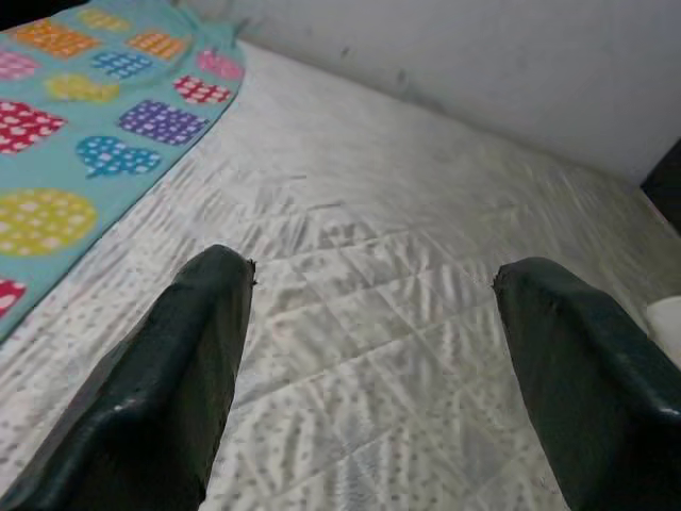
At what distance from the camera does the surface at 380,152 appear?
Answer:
40.7 in
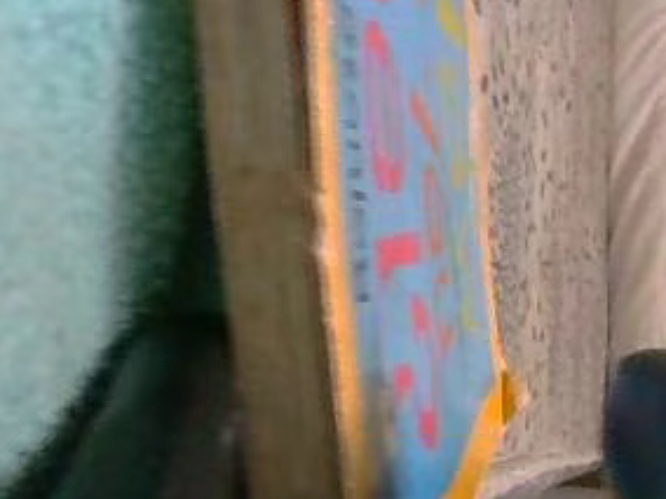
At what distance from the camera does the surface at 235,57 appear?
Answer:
3.2 in
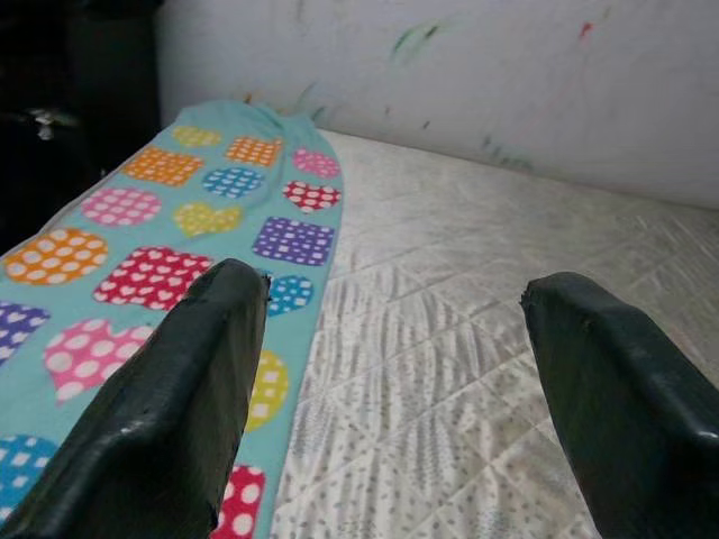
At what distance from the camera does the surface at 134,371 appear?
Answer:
2.4 in
